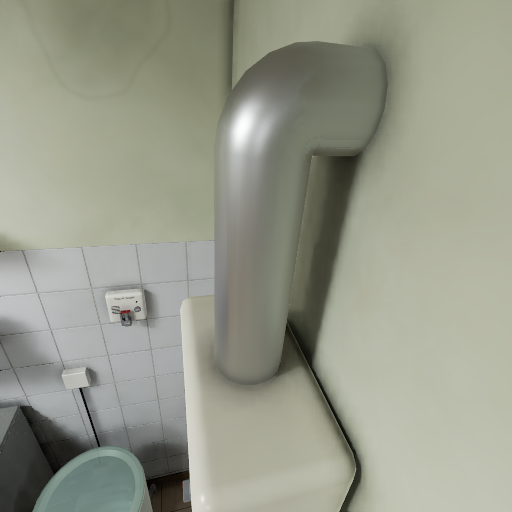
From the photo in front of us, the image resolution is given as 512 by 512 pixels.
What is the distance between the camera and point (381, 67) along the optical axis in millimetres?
233

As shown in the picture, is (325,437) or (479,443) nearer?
(479,443)

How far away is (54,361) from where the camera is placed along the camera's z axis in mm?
1086

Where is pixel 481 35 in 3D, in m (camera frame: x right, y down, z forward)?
(0.122, -0.120, 0.162)

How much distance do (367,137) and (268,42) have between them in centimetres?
35.8

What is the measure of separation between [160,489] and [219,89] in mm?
1956

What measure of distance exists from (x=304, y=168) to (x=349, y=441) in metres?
0.29

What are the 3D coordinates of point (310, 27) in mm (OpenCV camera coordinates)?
(64, -268, 350)

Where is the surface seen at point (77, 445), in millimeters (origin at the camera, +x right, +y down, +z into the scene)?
(-800, 849, 1336)

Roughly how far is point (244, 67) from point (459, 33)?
57.9cm

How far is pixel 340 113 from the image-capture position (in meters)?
0.23

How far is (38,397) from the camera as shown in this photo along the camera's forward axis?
1149 millimetres

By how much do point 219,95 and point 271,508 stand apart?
0.86 metres

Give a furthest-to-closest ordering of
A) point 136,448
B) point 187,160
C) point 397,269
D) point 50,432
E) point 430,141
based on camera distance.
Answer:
point 136,448
point 50,432
point 187,160
point 397,269
point 430,141

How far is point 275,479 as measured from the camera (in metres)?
0.28

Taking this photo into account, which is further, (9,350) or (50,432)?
(50,432)

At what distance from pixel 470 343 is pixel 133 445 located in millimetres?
1682

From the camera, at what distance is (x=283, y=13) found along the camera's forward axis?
1.395ft

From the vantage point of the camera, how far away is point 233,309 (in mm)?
315

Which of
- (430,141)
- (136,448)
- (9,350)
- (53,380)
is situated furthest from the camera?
(136,448)

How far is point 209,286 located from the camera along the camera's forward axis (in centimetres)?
109.6

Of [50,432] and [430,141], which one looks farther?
[50,432]

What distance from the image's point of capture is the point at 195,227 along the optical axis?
0.97 metres
